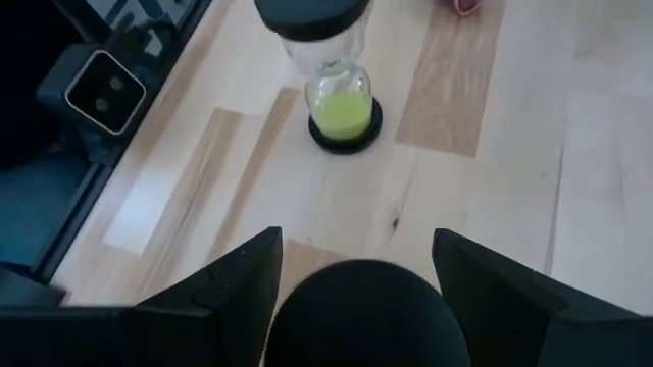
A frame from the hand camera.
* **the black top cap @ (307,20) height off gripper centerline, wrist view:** up: 69 millimetres
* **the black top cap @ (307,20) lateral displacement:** left: 17 millimetres
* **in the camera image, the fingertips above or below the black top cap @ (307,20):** below
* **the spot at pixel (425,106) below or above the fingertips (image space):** above
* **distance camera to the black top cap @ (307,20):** 116 millimetres
